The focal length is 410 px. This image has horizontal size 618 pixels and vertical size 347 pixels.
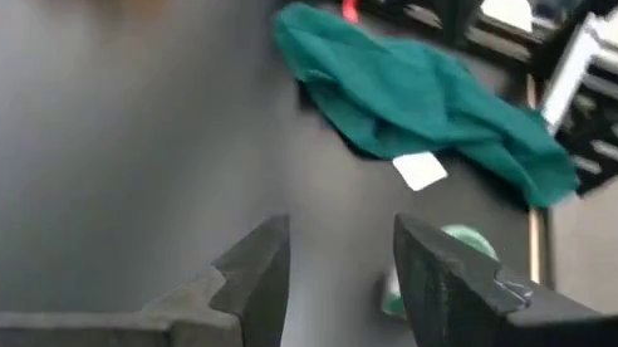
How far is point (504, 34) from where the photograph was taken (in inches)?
23.29

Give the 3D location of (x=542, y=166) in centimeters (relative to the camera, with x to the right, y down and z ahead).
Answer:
(26.3, -0.8, 45.9)

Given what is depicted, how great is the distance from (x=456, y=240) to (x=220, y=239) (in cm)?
30.0

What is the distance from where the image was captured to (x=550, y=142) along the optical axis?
1.521ft

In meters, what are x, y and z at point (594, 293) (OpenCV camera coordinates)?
(0.908, 0.381, 1.301)

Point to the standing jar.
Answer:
[475, 239]

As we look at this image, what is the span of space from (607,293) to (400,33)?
126.4 centimetres

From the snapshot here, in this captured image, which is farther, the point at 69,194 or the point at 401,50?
the point at 401,50

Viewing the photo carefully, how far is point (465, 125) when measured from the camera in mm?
459

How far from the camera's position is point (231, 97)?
442 millimetres

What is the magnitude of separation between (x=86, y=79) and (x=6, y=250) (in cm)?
18.4

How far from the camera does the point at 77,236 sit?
0.336m

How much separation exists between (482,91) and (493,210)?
0.142 m

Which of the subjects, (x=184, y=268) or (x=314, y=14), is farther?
(x=314, y=14)

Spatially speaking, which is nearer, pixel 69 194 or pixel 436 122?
pixel 69 194

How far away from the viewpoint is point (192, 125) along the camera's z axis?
0.414 metres

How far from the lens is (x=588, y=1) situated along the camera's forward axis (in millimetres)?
471

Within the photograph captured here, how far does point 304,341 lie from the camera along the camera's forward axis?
1.101 ft
